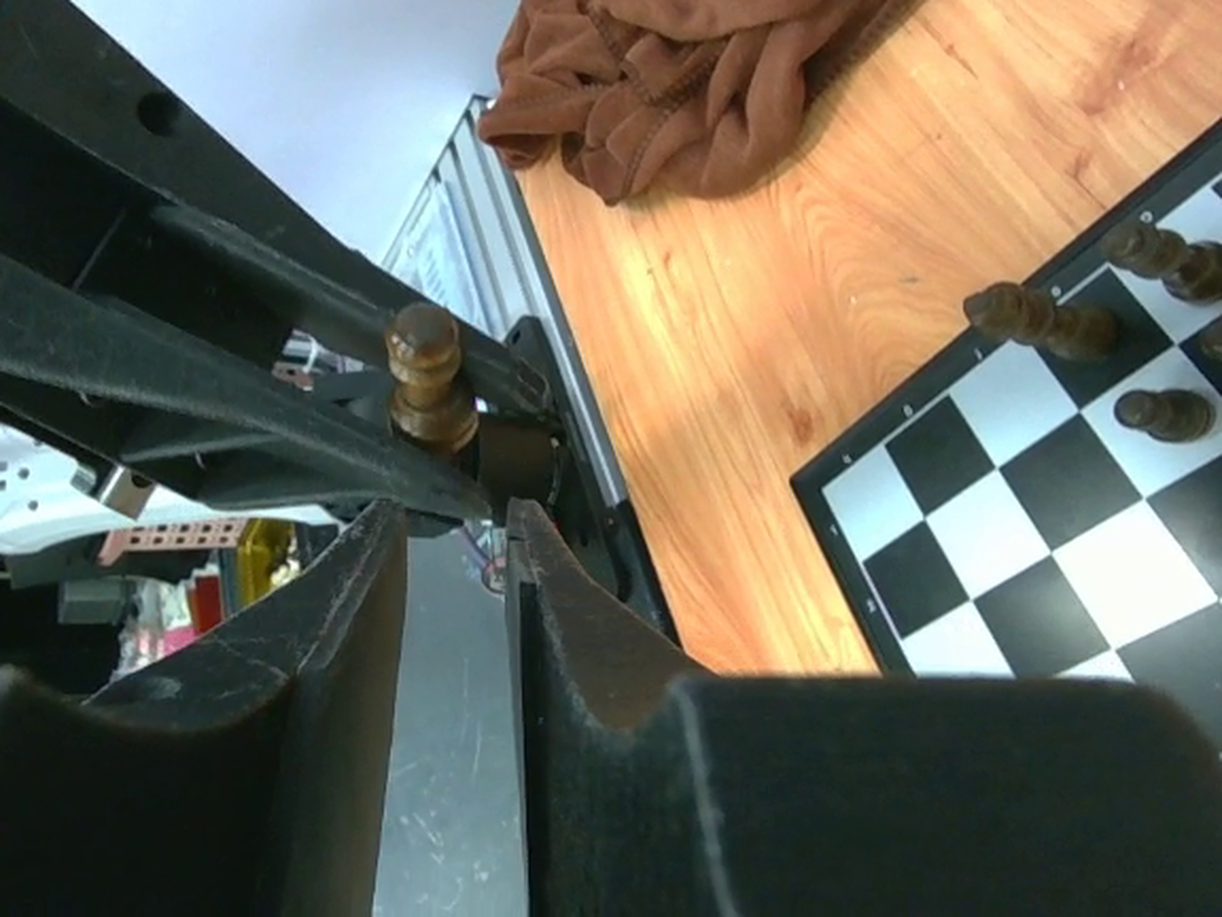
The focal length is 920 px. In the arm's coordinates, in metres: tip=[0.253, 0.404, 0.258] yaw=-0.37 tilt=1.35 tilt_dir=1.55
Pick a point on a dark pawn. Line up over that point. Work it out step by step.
Dark pawn: at (1172, 417)
Going straight down, the gripper lands at: (1117, 588)
Offset right in the picture ≈ 0.029 m
Offset up in the picture ≈ 0.042 m
Picture right, in the arm's axes = (cos(yaw), sin(yaw)) = (cos(-0.37), sin(-0.37)) = (0.932, -0.362)
Picture up, in the arm's axes = (-sin(yaw), cos(yaw)) = (0.362, 0.932)
Move = offset right × picture right + offset up × picture up = 0.029 × (0.932, -0.362) + 0.042 × (0.362, 0.932) = (0.042, 0.029) m
New position = tip + move = (0.253, 0.404) + (0.042, 0.029) = (0.295, 0.433) m
Length of the move = √(0.042² + 0.029²) = 0.051 m
Lined up before the move (within 0.02 m)? 0.051 ≥ 0.02, so no
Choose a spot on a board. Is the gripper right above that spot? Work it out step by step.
Board: at (1053, 546)
Going straight down, the gripper lands at: (1117, 588)
Offset right in the picture ≈ -0.016 m
Offset up in the picture ≈ 0.014 m
Picture right, in the arm's axes = (cos(yaw), sin(yaw)) = (cos(-0.37), sin(-0.37)) = (0.932, -0.362)
Picture up, in the arm's axes = (-sin(yaw), cos(yaw)) = (0.362, 0.932)
Move = offset right × picture right + offset up × picture up = -0.016 × (0.932, -0.362) + 0.014 × (0.362, 0.932) = (-0.010, 0.019) m
New position = tip + move = (0.253, 0.404) + (-0.010, 0.019) = (0.243, 0.423) m
Length of the move = √((-0.010)² + 0.019²) = 0.021 m
Lined up (within 0.02 m)? 0.021 ≥ 0.02, so no
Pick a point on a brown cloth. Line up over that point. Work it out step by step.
Brown cloth: at (667, 62)
Going straight down, the gripper lands at: (1117, 588)
Offset right in the picture ≈ -0.140 m
Offset up in the picture ≈ 0.257 m
Picture right, in the arm's axes = (cos(yaw), sin(yaw)) = (cos(-0.37), sin(-0.37)) = (0.932, -0.362)
Picture up, in the arm's axes = (-sin(yaw), cos(yaw)) = (0.362, 0.932)
Move = offset right × picture right + offset up × picture up = -0.140 × (0.932, -0.362) + 0.257 × (0.362, 0.932) = (-0.037, 0.290) m
New position = tip + move = (0.253, 0.404) + (-0.037, 0.290) = (0.216, 0.694) m
Length of the move = √((-0.037)² + 0.290²) = 0.292 m
Lined up before the move (within 0.02 m)? 0.292 ≥ 0.02, so no
